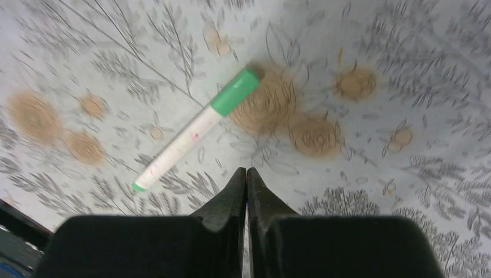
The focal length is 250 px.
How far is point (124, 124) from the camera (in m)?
0.18
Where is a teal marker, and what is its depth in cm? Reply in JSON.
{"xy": [242, 85], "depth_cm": 14.5}
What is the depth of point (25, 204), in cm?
23.0
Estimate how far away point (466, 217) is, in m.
0.17
